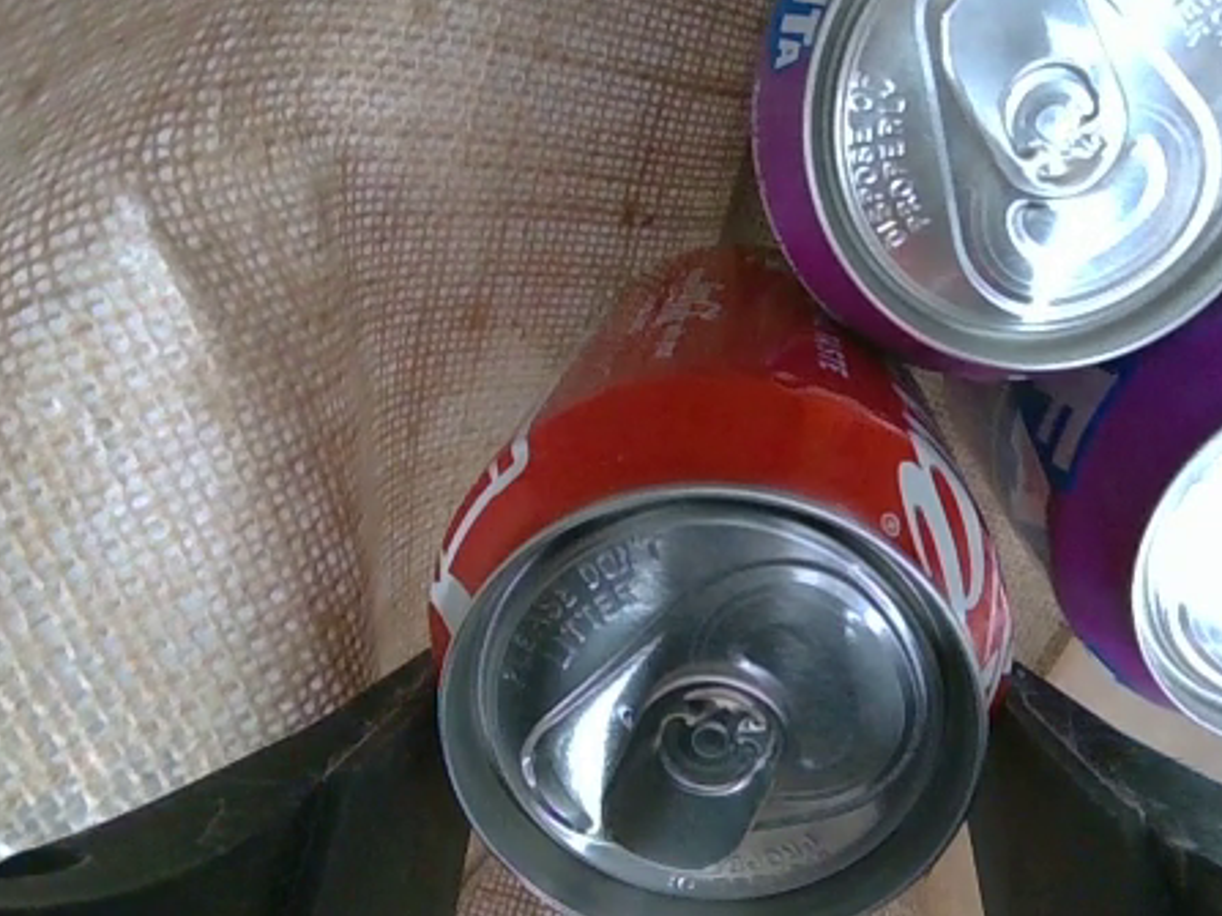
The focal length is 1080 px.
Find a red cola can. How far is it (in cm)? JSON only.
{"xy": [723, 611], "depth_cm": 10.4}
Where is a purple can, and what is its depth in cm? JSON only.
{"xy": [1037, 77], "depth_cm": 11.1}
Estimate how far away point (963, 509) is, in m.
0.117
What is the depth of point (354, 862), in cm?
9.6
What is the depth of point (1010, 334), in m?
0.125
